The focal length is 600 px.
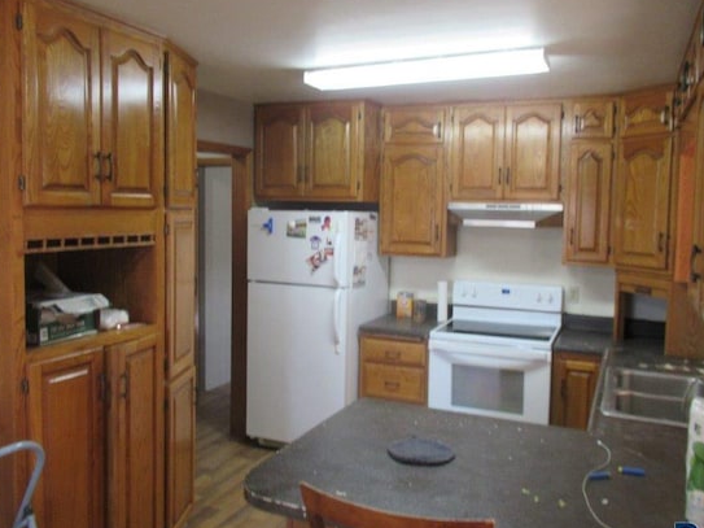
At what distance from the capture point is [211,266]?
5.29 meters

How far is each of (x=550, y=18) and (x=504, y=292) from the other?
7.08 feet

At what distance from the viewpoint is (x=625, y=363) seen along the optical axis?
2969 mm

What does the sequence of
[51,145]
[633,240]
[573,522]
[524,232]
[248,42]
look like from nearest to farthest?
[573,522] < [51,145] < [248,42] < [633,240] < [524,232]

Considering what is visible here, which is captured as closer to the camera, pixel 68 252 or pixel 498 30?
pixel 498 30

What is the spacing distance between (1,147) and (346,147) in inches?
86.2

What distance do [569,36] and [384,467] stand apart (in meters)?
1.79

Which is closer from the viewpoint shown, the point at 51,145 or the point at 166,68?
the point at 51,145

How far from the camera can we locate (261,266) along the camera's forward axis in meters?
3.99

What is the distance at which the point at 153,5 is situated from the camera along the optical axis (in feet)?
7.10

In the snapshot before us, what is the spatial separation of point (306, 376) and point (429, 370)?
805 millimetres

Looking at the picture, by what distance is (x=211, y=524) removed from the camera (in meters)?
3.16

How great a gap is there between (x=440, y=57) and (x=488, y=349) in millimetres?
1672

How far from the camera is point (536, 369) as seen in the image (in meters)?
3.36

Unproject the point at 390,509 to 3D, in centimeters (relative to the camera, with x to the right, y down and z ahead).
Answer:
(9, 59, 145)

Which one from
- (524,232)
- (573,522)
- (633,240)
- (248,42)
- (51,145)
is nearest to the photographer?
(573,522)

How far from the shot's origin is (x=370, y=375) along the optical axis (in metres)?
3.88

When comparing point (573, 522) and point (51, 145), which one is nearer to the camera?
point (573, 522)

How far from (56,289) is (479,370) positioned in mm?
2276

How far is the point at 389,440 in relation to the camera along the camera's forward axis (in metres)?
1.89

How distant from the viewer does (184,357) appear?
2.93 m

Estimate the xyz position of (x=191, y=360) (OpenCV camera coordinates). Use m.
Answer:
(-0.79, 0.47, 3.02)

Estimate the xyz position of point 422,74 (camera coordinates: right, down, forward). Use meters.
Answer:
(0.34, -0.92, 2.88)
